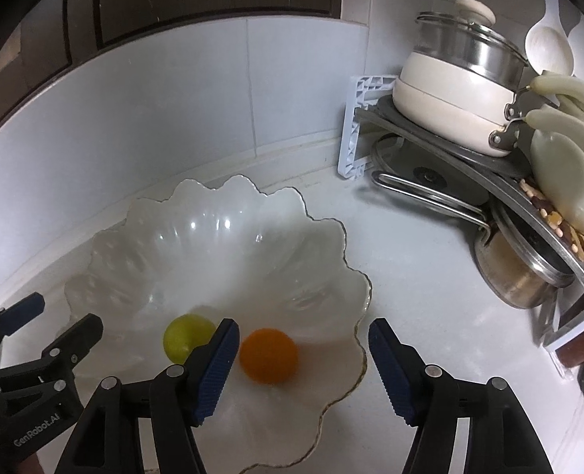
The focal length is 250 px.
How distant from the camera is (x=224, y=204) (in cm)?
25.9

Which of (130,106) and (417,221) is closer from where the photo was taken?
(130,106)

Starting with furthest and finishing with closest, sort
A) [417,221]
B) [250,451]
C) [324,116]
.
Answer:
[324,116] > [417,221] > [250,451]

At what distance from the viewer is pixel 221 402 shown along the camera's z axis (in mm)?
163

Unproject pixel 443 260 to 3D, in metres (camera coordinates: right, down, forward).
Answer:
(0.194, 0.028, 0.270)

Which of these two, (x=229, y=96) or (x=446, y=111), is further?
(x=229, y=96)

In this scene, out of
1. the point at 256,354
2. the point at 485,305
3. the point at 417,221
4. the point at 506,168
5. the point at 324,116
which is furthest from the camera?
the point at 324,116

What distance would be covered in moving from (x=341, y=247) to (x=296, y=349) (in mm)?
91

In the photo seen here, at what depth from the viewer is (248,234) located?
0.26 meters

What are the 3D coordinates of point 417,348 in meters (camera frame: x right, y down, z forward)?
(0.121, 0.107, 0.198)

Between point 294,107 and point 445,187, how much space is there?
0.26m

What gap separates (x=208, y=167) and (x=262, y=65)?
6.03 inches

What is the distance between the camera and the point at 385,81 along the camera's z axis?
0.883ft

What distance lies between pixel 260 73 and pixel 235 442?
37.1cm

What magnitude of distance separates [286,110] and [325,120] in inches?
2.90

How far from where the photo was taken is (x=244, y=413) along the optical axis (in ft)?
0.51

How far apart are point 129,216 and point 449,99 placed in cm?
36.2

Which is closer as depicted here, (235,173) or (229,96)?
(229,96)

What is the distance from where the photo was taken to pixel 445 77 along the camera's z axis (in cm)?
17.4

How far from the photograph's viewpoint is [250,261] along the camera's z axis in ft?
0.83

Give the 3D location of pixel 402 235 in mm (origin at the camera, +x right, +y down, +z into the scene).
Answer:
(144, -4, 299)

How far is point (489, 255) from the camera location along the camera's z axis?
0.23 metres

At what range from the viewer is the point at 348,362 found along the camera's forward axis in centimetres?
14.2
